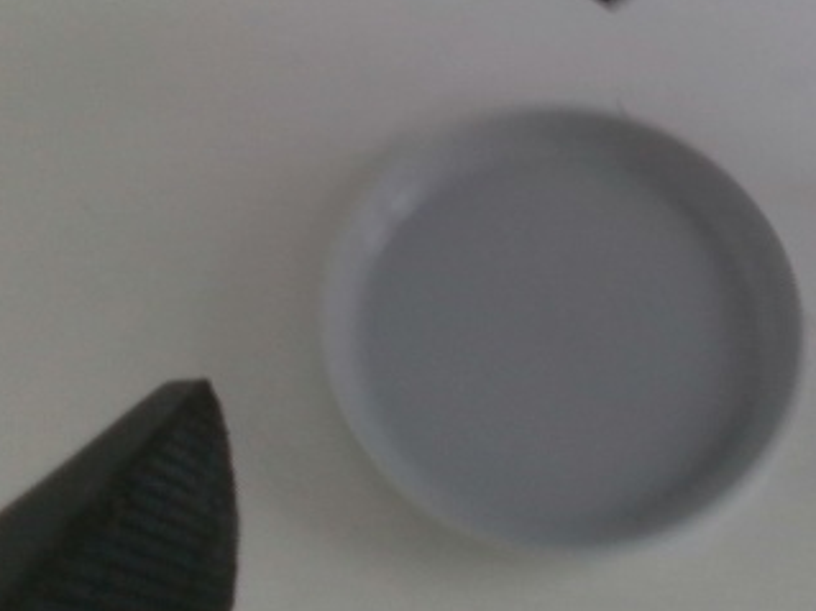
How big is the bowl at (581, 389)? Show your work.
Real size ≈ 18.6 cm
Edges: (326, 329), (799, 329)
Size in pixels = 799 - 326 = 473 px
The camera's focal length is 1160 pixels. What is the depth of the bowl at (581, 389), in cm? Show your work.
Distance from the camera = focal length × real size / size in pixels = 1160 × 18.6 / 473 = 45.6 cm
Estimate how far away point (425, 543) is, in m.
0.432
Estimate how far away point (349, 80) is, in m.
0.575
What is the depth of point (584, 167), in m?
0.519
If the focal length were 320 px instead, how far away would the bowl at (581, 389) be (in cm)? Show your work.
Distance from the camera = focal length × real size / size in pixels = 320 × 18.6 / 473 = 12.6 cm
